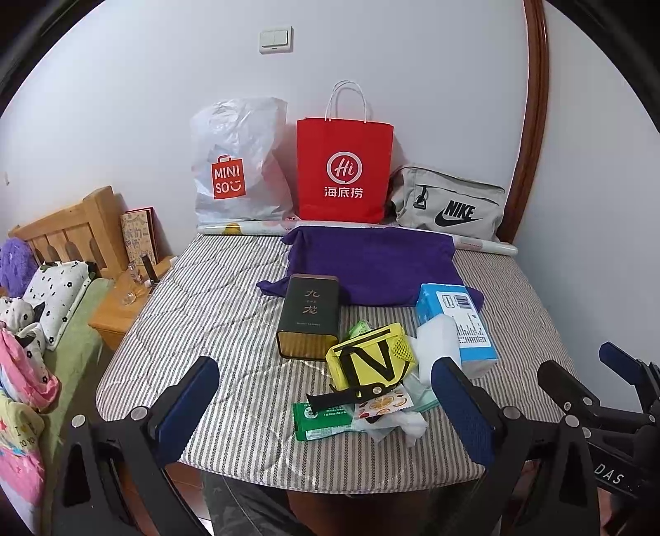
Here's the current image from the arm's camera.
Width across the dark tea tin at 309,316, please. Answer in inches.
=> around 3.1 inches
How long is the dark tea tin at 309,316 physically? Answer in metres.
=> around 0.131 metres
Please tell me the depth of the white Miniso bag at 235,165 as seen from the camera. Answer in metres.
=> around 0.503 metres
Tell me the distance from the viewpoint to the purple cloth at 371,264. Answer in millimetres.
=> around 527 millimetres
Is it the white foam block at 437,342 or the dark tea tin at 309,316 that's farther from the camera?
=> the dark tea tin
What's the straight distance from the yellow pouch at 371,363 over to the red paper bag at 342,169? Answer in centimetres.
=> around 46.2 centimetres
